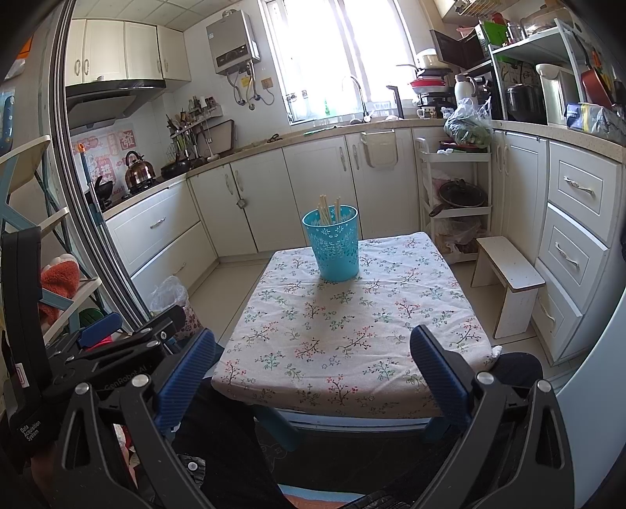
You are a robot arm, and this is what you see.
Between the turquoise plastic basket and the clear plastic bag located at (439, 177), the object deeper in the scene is the clear plastic bag.
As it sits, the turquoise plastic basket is 0.15 m tall.
